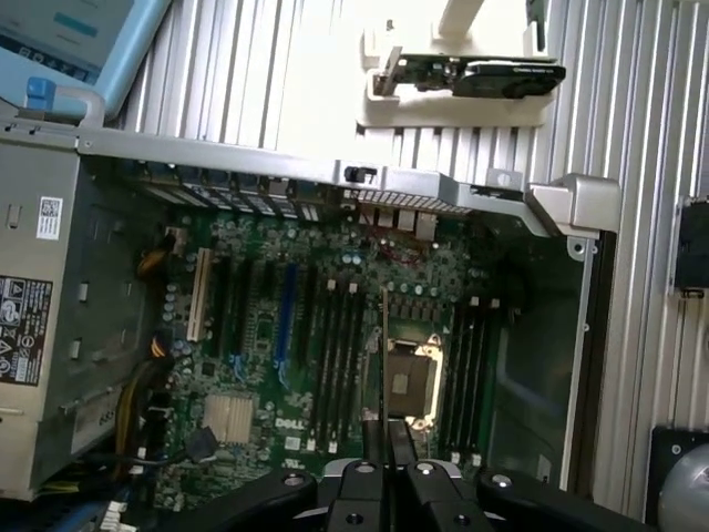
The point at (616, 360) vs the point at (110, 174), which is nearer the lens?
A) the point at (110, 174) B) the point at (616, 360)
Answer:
A
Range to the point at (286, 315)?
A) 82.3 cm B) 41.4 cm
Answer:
B
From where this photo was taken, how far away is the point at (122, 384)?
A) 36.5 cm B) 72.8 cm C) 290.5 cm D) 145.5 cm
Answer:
A
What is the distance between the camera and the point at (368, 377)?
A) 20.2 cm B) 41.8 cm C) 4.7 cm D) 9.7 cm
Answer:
B
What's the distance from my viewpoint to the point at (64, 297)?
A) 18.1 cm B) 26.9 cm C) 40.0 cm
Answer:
B
